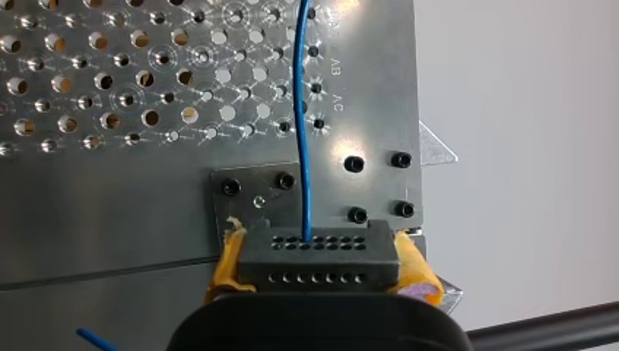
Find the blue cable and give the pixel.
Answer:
(301, 132)

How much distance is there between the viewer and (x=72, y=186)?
8.93 inches

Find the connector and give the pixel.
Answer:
(318, 247)

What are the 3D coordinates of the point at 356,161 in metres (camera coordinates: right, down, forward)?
(0.027, -0.015, 0.258)

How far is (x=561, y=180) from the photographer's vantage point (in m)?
0.32

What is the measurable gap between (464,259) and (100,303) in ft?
0.78

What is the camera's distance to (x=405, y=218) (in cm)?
26.8

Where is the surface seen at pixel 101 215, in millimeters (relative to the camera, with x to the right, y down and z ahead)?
(-110, 15, 232)

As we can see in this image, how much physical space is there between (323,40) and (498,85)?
0.13m

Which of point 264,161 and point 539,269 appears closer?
point 264,161

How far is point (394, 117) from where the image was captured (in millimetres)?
261

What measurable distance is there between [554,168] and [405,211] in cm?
13.1

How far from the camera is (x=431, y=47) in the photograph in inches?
11.06

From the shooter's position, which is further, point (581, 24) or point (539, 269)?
point (539, 269)

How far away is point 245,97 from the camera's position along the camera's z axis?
9.52 inches

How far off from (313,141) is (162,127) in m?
0.08

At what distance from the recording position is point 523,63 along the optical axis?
299 mm

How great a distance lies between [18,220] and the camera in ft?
0.73

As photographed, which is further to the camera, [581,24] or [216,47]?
[581,24]
